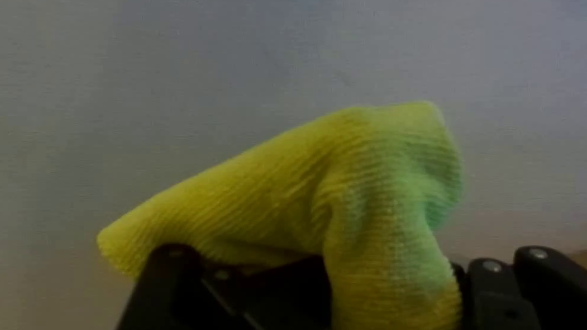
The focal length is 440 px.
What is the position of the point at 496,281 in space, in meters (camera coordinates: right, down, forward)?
(0.053, 0.031, 0.117)

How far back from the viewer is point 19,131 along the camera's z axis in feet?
0.941

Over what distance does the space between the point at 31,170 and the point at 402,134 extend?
0.276 meters

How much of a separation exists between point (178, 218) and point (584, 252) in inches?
12.70

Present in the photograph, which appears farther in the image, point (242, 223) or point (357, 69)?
point (357, 69)

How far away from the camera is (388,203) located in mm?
110

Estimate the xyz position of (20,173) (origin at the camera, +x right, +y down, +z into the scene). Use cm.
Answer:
(-19.1, 0.6, 29.5)

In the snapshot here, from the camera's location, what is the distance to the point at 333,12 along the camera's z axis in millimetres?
277

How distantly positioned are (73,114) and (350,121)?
0.773ft

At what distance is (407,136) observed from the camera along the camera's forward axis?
116 mm

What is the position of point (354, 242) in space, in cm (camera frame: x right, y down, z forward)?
(1.5, 2.0, 11.1)

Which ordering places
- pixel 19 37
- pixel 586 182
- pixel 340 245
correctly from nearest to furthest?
1. pixel 340 245
2. pixel 19 37
3. pixel 586 182

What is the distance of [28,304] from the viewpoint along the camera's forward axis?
322mm

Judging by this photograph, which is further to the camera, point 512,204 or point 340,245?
point 512,204

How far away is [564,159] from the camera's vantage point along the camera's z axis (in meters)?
0.310

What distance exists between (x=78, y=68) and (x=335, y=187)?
0.235 m

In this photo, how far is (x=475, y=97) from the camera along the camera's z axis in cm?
29.5

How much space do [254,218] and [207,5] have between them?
0.196 metres

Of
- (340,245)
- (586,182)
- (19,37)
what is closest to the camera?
(340,245)

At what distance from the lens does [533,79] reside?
0.294m

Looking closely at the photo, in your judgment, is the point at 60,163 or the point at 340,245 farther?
the point at 60,163

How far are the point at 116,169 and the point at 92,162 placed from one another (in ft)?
0.055

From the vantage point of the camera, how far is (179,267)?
4.49 inches
